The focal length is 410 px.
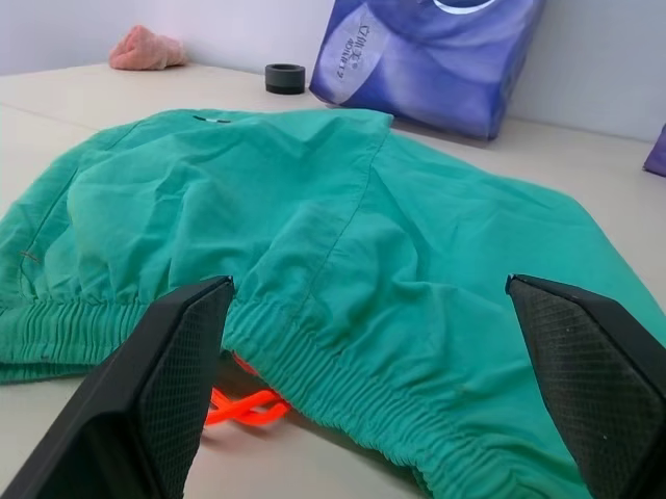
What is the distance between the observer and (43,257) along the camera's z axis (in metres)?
0.200

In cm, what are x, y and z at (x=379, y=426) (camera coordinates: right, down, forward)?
(1.8, 6.2, 14.3)

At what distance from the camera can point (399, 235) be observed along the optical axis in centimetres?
20.9

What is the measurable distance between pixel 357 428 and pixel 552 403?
0.077 metres

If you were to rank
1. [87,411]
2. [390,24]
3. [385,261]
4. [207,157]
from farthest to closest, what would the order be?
[390,24] → [207,157] → [385,261] → [87,411]

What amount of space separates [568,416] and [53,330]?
18.0cm

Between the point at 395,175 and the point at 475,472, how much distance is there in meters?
0.176

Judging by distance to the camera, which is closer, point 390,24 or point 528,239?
point 528,239

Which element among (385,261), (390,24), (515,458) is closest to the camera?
(515,458)

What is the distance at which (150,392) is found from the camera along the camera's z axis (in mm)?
60

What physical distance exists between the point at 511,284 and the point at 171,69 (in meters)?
0.766

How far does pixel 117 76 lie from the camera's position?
656 millimetres

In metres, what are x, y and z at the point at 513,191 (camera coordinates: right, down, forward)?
(0.110, -0.034, 0.242)

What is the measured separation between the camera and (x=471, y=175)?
0.836 feet

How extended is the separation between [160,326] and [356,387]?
10.0cm

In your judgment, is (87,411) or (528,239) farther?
(528,239)

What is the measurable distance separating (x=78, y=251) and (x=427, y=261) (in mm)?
165

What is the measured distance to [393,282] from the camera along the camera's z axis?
0.598 feet

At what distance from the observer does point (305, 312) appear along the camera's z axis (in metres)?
0.164

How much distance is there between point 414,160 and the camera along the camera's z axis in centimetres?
27.1

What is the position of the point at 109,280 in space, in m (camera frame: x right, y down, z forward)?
(-0.094, 0.013, 0.176)

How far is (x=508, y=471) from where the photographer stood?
0.130 meters
